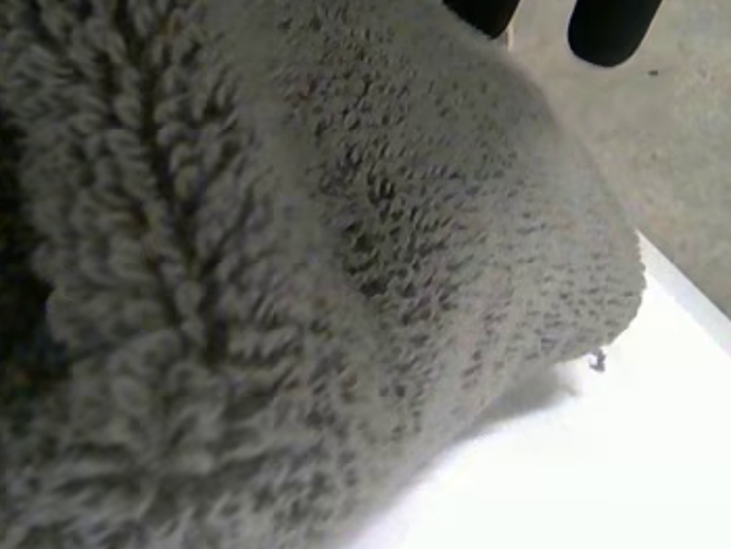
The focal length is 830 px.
true distance point column 633, row 80 to point column 642, row 72: 0.009 meters.
viewer distance to point column 696, row 21: 0.689 meters.
point column 633, row 80 distance to camera: 0.713 meters.
camera depth of point column 635, row 184: 0.704 meters.
point column 642, row 72 camera depth: 0.708 meters.
